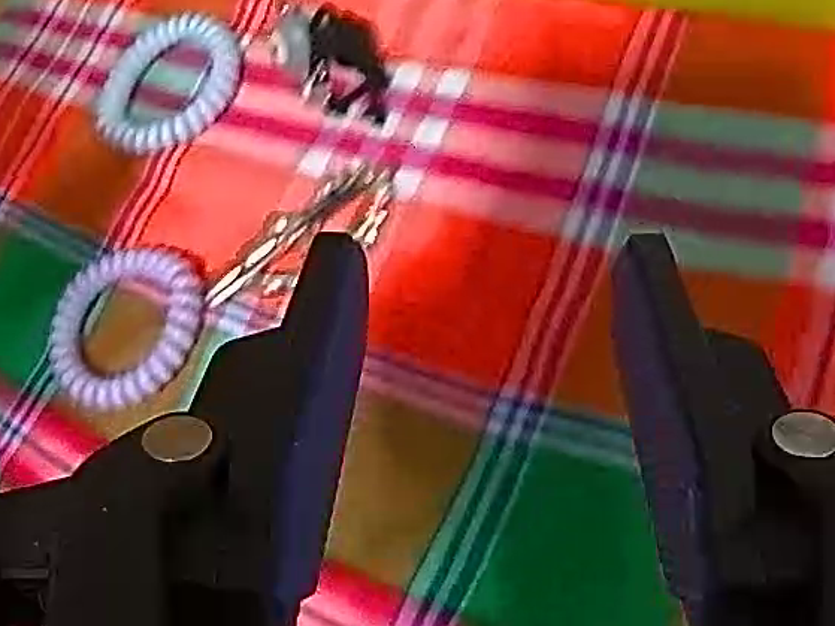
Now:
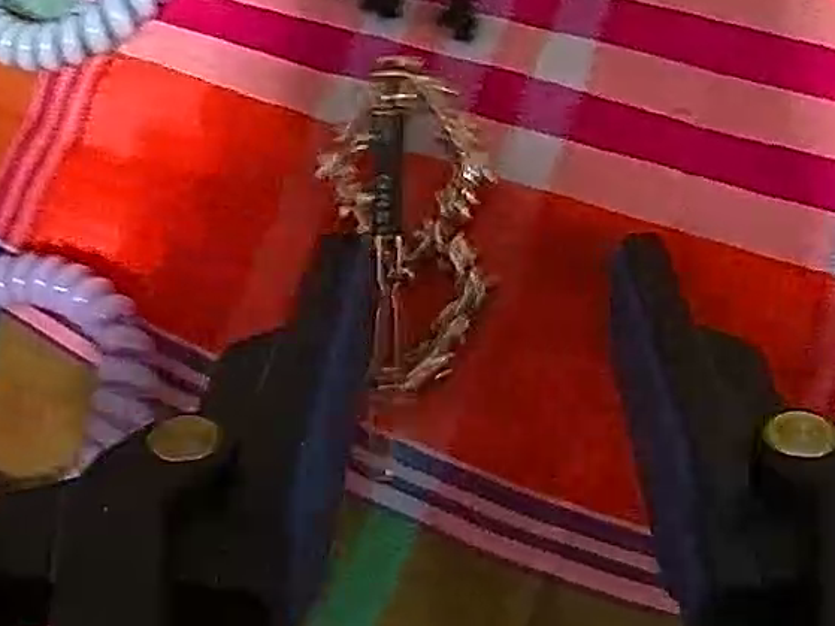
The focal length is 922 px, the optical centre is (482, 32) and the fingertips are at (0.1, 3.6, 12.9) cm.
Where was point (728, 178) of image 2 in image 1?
[509, 190]
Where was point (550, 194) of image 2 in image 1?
[416, 203]
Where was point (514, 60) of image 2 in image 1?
[403, 135]
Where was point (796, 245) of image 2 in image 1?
[541, 225]
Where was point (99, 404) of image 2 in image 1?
[168, 334]
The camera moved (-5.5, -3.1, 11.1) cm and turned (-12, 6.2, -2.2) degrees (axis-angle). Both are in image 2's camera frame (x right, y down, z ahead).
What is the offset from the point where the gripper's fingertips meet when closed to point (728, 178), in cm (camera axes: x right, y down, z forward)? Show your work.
Match in image 1: (509, 190)
Lens distortion: small
With the camera's turn undone = (509, 190) rotated by (12, -6.2, 2.2) degrees = (407, -6)
Shift in x = 407 − 728 = -321 px
Pixels from centre = 407 − 482 = -75 px
Depth = (focal length × move right − pixels from centre × move ahead) / shift = (922 × (-5.5) − (-75) × 11.1) / (-321) = (-5071 − (-832.5)) / (-321) = -4238.5 / (-321) = 13.2 cm
Right of the camera = (x − centre x) × depth / focal length = (728 − 482) × 13.2 / 922 = 3.5 cm
Down from the camera = (y − centre y) × depth / focal length = (178 − 32) × 13.2 / 922 = 2.1 cm
From the fingertips = (right, down, depth) − fingertips = (3.5, 2.1, 13.2) − (0.1, 3.6, 12.9) = (3.4, -1.5, 0.3) cm
Between the fingers? maybe
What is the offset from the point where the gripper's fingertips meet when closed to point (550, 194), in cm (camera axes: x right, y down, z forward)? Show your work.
Match in image 1: (416, 203)
Lens distortion: small
With the camera's turn undone = (416, 203) rotated by (12, -6.2, 2.2) degrees = (313, 4)
Shift in x = 313 − 550 = -237 px
Pixels from centre = 313 − 482 = -169 px
Depth = (focal length × move right − pixels from centre × move ahead) / shift = (922 × (-5.5) − (-169) × 11.1) / (-237) = (-5071 − (-1875.9)) / (-237) = -3195.1 / (-237) = 13.5 cm
Right of the camera = (x − centre x) × depth / focal length = (550 − 482) × 13.5 / 922 = 1.0 cm
Down from the camera = (y − centre y) × depth / focal length = (194 − 32) × 13.5 / 922 = 2.4 cm
From the fingertips = (right, down, depth) − fingertips = (1.0, 2.4, 13.5) − (0.1, 3.6, 12.9) = (0.9, -1.2, 0.6) cm
Between the fingers? maybe
